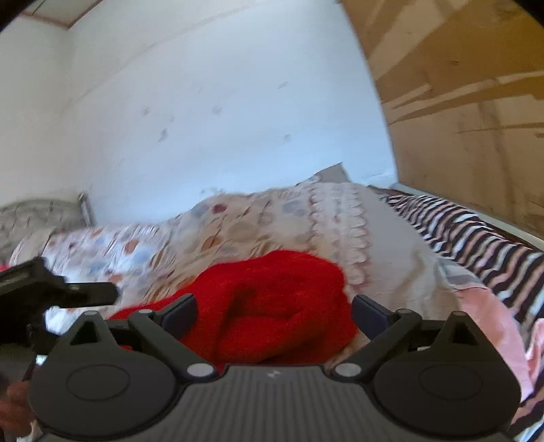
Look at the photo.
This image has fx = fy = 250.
<question>Find the brown wooden panel. Give the pixel, then the depth in m.</question>
<answer>(x=469, y=102), 0.5 m</answer>
<question>For the log: distance between the white wall seen at (x=204, y=119) and the surface at (x=159, y=39), in m? Round it.</question>
<answer>It's about 0.8 m.</answer>
